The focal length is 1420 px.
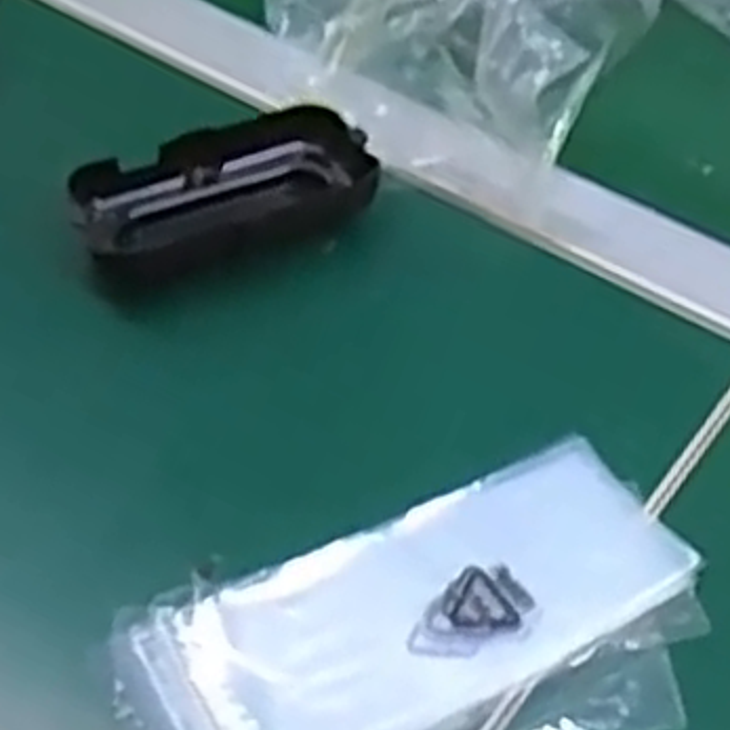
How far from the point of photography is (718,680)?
41.1 cm

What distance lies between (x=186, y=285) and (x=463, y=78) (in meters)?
0.127

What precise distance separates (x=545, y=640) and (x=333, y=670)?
0.064 meters

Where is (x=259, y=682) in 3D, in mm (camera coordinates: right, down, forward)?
(-30, 92, 411)

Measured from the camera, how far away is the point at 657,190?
0.649 m

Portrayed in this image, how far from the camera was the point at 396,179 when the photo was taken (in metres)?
0.535

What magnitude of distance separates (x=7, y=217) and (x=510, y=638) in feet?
0.783

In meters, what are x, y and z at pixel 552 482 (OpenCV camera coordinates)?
(0.061, 0.038, 0.460)

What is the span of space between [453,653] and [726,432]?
130mm

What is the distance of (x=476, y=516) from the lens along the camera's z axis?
0.454 metres

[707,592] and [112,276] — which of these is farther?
[112,276]

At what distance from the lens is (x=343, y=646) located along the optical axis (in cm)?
42.1

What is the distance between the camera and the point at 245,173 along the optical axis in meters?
0.547

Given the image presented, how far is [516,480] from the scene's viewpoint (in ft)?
1.516

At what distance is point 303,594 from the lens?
1.427 feet

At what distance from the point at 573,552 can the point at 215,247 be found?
0.585 ft

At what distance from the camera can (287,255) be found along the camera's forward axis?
52.7 centimetres

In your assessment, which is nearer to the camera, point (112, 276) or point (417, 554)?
point (417, 554)

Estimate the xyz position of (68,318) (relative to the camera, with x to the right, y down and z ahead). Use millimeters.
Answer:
(-104, -16, 505)
